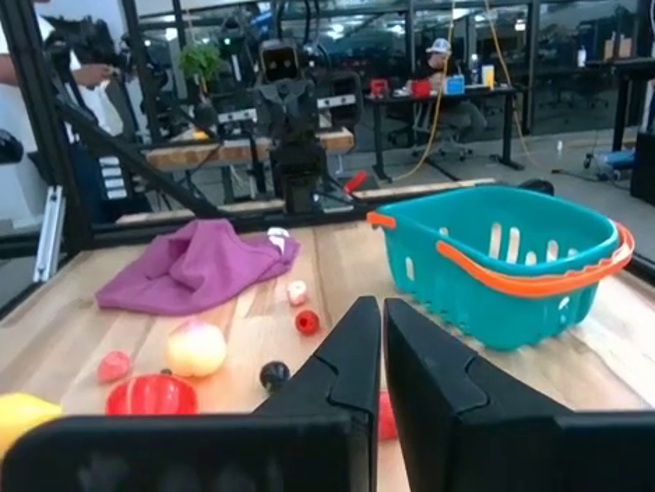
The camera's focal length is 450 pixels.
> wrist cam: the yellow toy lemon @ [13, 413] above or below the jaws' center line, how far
17.1 cm down
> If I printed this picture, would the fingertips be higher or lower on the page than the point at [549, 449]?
higher
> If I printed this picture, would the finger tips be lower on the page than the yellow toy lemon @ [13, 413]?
no
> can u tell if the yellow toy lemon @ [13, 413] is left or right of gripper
left
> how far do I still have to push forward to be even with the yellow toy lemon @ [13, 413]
15.7 cm
